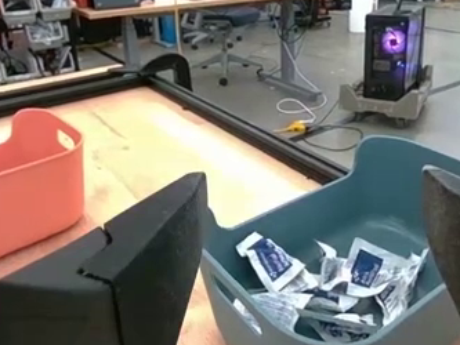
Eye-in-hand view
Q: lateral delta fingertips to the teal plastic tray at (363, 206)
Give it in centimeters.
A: 7.2 centimetres right
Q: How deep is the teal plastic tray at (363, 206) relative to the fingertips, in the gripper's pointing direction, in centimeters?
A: About 23.6 centimetres
